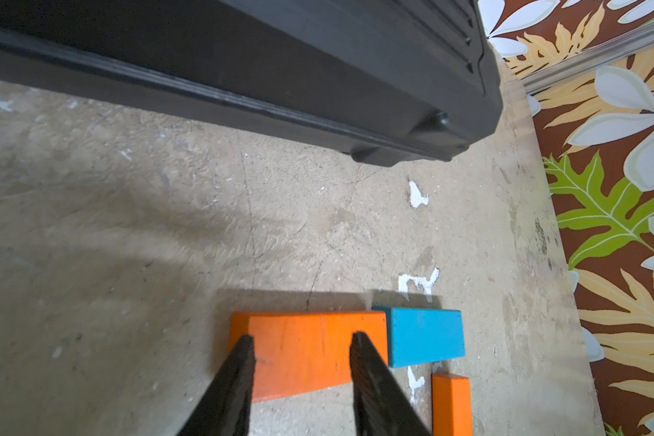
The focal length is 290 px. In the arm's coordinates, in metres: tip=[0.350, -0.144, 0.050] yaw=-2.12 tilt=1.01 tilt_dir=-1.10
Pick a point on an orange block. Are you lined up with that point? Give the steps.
Orange block: pixel (302, 342)
Where the gripper would land, going straight down: (265, 340)
Offset right in the image ≈ 0.019 m
Offset up in the image ≈ -0.002 m
Image right, in the arm's axes = (cos(yaw), sin(yaw)) = (cos(-2.12), sin(-2.12)) = (-0.522, -0.853)
Image up, in the arm's axes = (-sin(yaw), cos(yaw)) = (0.853, -0.522)
Move = offset right · image right + offset up · image up = 0.019 · (-0.522, -0.853) + (-0.002) · (0.853, -0.522) = (-0.012, -0.015) m
Target = tip + move = (0.350, -0.144) + (-0.012, -0.015) = (0.338, -0.159) m
Length of the move = √((-0.012)² + (-0.015)²) = 0.019 m
Lined up (within 0.02 m)? 0.019 < 0.02, so yes
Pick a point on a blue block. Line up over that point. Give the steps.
Blue block: pixel (425, 333)
Where the gripper would land, going straight down: (265, 340)
Offset right in the image ≈ 0.119 m
Offset up in the image ≈ -0.005 m, ignoring height (the point only appears above the landing spot because of the viewpoint)
Image right, in the arm's axes = (cos(yaw), sin(yaw)) = (cos(-2.12), sin(-2.12)) = (-0.522, -0.853)
Image up, in the arm's axes = (-sin(yaw), cos(yaw)) = (0.853, -0.522)
Move = offset right · image right + offset up · image up = 0.119 · (-0.522, -0.853) + (-0.005) · (0.853, -0.522) = (-0.066, -0.099) m
Target = tip + move = (0.350, -0.144) + (-0.066, -0.099) = (0.284, -0.243) m
Length of the move = √((-0.066)² + (-0.099)²) = 0.119 m
Lined up already (within 0.02 m)? 0.119 ≥ 0.02, so no
